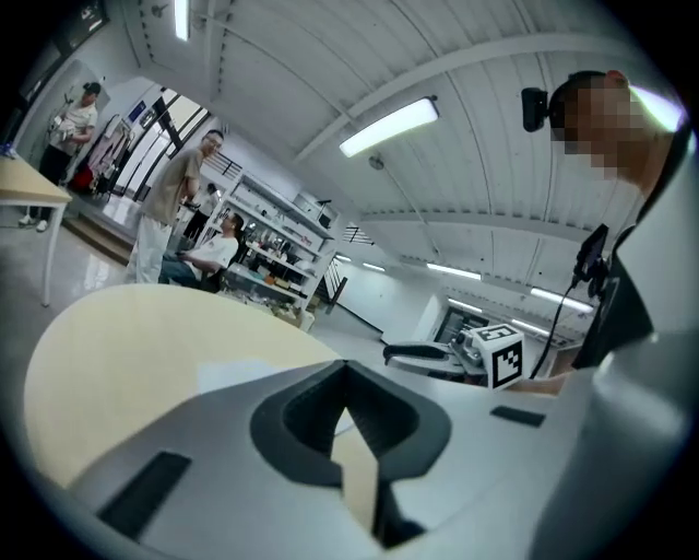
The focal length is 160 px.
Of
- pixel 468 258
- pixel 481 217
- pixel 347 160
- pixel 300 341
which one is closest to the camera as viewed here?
pixel 300 341

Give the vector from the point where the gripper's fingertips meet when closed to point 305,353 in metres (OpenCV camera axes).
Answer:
(-0.179, 0.250, 0.515)

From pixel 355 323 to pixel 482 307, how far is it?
155.48 inches

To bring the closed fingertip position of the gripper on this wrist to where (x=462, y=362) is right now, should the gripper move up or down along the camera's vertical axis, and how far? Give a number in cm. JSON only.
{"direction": "down", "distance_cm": 5.7}

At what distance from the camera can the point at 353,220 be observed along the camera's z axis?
3.516m

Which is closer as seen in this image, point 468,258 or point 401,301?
point 468,258

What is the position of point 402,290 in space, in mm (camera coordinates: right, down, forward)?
(1703, 340, 4918)

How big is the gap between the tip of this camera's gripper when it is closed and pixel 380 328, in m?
5.152

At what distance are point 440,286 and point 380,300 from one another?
74.19 inches

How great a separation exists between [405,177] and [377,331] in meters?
4.259

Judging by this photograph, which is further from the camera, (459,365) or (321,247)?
(321,247)

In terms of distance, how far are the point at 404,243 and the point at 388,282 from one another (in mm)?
1635

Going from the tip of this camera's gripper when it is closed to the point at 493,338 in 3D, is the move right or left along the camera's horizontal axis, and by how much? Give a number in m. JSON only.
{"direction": "right", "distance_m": 0.193}

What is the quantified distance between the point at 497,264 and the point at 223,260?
4247mm

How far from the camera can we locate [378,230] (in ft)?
13.096

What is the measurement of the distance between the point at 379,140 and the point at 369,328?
4803 mm

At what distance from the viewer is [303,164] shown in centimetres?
263.0

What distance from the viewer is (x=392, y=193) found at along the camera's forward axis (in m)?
2.474

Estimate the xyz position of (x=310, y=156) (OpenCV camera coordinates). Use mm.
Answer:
(-634, -2131, 2443)

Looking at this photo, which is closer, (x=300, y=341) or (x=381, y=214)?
(x=300, y=341)

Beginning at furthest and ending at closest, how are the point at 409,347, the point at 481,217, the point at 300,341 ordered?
1. the point at 481,217
2. the point at 300,341
3. the point at 409,347

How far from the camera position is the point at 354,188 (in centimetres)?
284.4

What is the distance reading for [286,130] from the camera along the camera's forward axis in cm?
197.0

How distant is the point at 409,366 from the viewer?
0.182m

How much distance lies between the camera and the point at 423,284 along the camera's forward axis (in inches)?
182.60

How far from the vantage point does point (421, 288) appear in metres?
4.650

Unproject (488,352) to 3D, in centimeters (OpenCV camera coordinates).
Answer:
(17.7, 9.2, 15.8)
